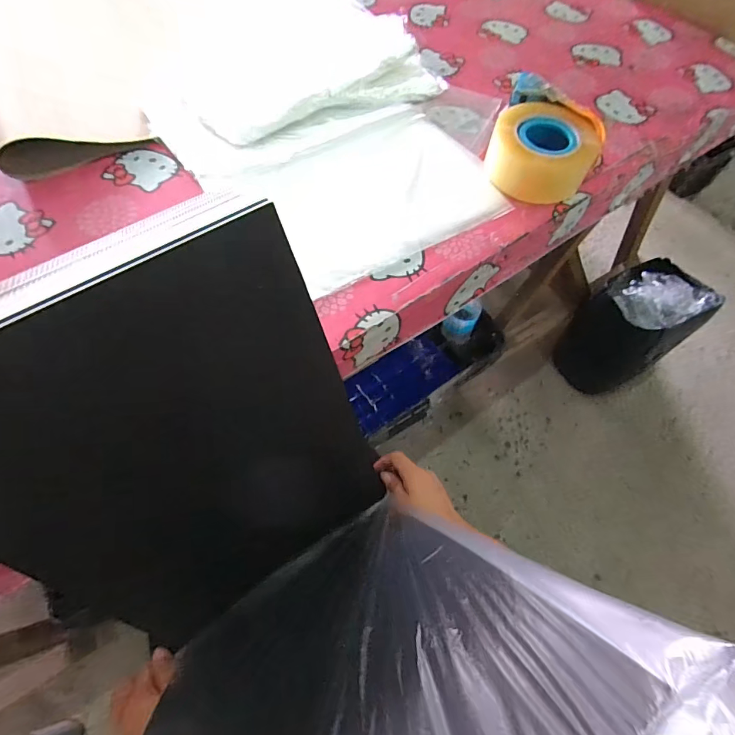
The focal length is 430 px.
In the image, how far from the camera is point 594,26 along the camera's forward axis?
2.436 feet

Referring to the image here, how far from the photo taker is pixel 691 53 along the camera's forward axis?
0.71 meters

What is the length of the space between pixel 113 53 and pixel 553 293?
3.637 ft

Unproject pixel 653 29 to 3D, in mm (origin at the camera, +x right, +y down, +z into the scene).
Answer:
(492, -581, 736)

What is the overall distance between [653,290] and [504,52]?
0.70 metres

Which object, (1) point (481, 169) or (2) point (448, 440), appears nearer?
(1) point (481, 169)

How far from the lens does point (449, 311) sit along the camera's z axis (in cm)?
53.1

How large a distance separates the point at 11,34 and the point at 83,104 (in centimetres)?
18.7

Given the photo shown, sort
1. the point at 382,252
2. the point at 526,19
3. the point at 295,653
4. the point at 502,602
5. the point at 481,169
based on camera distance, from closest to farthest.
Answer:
the point at 502,602 < the point at 295,653 < the point at 382,252 < the point at 481,169 < the point at 526,19

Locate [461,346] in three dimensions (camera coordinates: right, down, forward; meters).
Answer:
(0.230, -0.053, 1.053)

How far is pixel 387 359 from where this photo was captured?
1013 millimetres

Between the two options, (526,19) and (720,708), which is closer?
(720,708)

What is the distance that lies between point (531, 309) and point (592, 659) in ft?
3.88

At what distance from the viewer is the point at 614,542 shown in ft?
3.77

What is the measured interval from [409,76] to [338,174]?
214 millimetres

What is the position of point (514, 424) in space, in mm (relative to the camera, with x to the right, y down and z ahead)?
(442, 172, 1285)

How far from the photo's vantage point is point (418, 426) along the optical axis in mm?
1261

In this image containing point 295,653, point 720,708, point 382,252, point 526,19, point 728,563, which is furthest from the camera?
point 728,563

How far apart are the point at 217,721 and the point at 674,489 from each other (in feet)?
4.26

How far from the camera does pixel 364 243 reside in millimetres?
488

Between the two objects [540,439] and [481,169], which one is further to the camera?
[540,439]

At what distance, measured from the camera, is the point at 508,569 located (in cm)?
24.9

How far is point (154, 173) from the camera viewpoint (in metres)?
0.54
